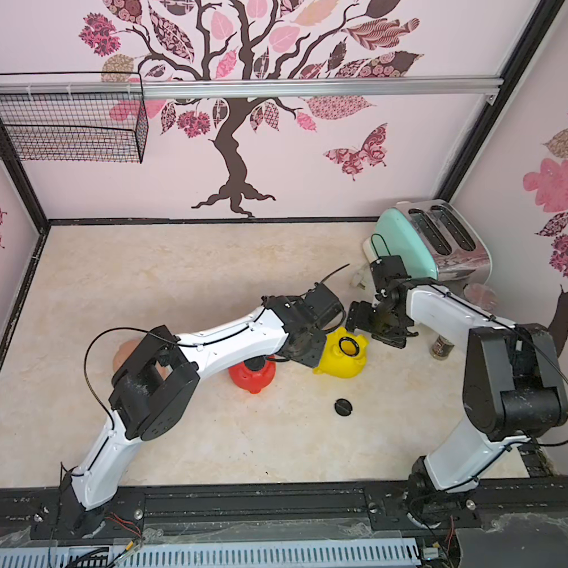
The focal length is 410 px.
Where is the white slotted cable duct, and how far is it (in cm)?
(112, 558), 70.3 cm
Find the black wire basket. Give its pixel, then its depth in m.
(17, 118), 0.967 m
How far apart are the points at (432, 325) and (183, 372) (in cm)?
39.8
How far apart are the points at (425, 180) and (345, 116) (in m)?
0.36
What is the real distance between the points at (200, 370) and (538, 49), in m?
0.97
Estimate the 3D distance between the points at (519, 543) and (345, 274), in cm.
62.9
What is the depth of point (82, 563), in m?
0.73
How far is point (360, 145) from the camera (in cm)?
111.3
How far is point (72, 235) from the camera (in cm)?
121.7
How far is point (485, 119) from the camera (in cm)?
99.9
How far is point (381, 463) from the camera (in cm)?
81.4
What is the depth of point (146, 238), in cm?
121.2
